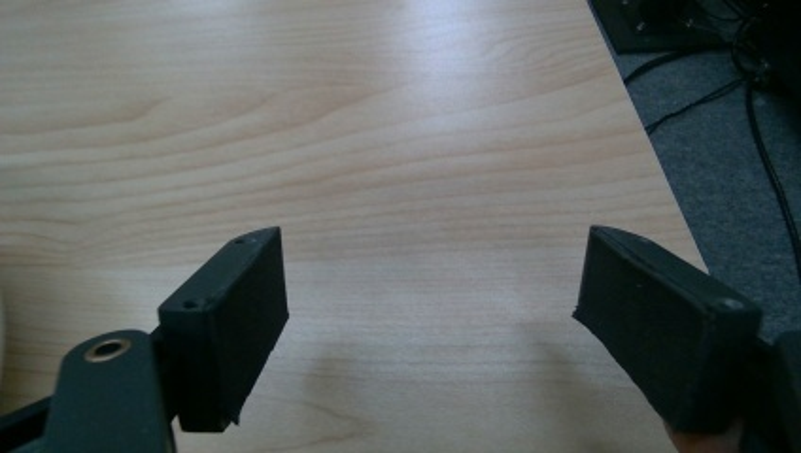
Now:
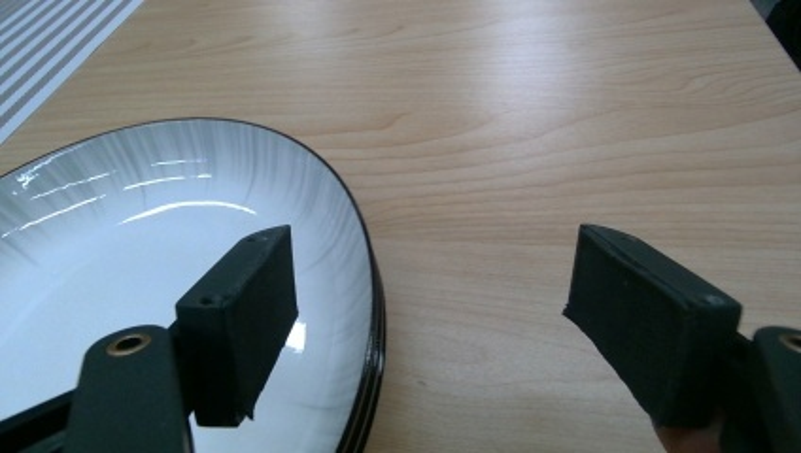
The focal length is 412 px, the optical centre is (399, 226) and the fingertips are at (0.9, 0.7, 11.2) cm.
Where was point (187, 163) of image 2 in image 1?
out of view
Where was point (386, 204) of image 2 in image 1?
[109, 221]
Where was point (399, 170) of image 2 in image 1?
[137, 174]
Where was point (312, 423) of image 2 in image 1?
out of view
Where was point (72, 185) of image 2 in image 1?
out of view
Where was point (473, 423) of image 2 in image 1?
out of view
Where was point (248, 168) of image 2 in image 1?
out of view
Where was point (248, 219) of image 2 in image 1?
out of view
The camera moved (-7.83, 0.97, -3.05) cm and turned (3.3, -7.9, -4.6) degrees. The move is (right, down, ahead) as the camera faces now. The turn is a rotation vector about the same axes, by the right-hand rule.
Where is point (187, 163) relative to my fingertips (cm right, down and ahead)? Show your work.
Match in image 1: out of view, so can't triangulate
Estimated depth: about 18.0 cm
Right of the camera = (x - centre x) * depth / focal length = (187 - 399) * 18.0 / 412 = -9.3 cm
Down from the camera = (y - centre y) * depth / focal length = (163 - 226) * 18.0 / 412 = -2.8 cm
From the fingertips = (right, down, depth) - fingertips = (-9.3, -2.8, 18.0) - (0.9, 0.7, 11.2) = (-10.2, -3.5, 6.8) cm
Would closing now pinch that exact spot? no
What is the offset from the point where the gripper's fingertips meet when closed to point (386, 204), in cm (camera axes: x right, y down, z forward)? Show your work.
Match in image 1: (109, 221)
Lens distortion: small
Without the rotation = (109, 221) rotated by (-3.3, 7.9, 4.6) degrees = (187, 225)
Disparity in x = 187 - 386 = -199 px
Pixels from centre = 187 - 399 = -212 px
Depth = (focal length * move right - pixels from centre * move ahead) / disparity = (412 * (-7.83) - (-212) * (-3.05)) / (-199) = (-3225.96 - 646.6) / (-199) = -3872.56 / (-199) = 19.5 cm
Right of the camera = (x - centre x) * depth / focal length = (386 - 399) * 19.5 / 412 = -0.6 cm
Down from the camera = (y - centre y) * depth / focal length = (204 - 226) * 19.5 / 412 = -1.0 cm
From the fingertips = (right, down, depth) - fingertips = (-0.6, -1.0, 19.5) - (0.9, 0.7, 11.2) = (-1.5, -1.7, 8.3) cm
Would closing now pinch that exact spot? no
